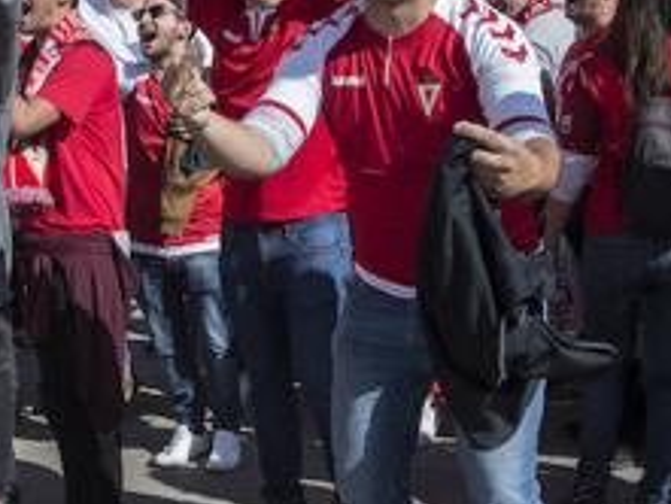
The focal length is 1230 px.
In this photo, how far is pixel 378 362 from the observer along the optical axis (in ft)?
10.4

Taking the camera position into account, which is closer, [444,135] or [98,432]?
[444,135]

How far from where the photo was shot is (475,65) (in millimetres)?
2985

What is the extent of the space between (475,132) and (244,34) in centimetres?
188

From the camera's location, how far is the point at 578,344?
2979 millimetres

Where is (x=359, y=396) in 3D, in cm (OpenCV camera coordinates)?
(6, 37, 320)

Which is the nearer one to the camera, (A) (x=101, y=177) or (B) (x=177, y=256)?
(A) (x=101, y=177)

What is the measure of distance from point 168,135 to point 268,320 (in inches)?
51.3

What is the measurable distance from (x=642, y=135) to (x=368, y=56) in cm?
139

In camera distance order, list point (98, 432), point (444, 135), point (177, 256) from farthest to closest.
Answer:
1. point (177, 256)
2. point (98, 432)
3. point (444, 135)

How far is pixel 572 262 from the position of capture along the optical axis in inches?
209

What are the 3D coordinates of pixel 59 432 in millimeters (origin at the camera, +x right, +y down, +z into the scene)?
(-911, 599, 3964)

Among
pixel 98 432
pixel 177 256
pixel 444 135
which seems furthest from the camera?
pixel 177 256

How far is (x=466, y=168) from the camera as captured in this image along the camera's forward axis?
9.09 ft

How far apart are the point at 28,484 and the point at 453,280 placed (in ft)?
9.26

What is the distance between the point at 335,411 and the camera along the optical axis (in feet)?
10.8

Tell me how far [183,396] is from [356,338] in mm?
2382

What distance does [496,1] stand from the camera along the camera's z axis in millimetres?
7027

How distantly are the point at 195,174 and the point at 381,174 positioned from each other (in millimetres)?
2146

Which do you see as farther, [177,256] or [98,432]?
[177,256]

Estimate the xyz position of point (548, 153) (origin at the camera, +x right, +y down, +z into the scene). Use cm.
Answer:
(44, -21, 273)

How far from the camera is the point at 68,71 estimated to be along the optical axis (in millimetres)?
3665

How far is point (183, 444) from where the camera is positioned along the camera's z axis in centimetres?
529
